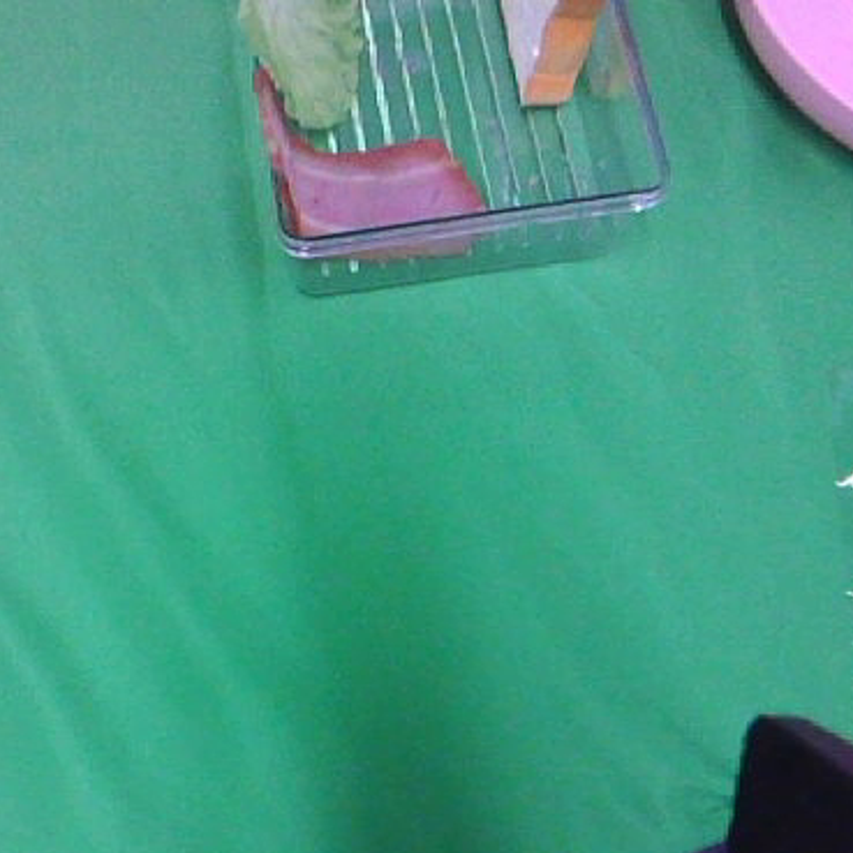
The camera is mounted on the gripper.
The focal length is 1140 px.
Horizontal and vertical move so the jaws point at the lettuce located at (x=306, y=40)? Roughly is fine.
Move 2 cm right and 8 cm up to align with the lettuce located at (x=306, y=40).
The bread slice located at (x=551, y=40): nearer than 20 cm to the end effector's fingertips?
no
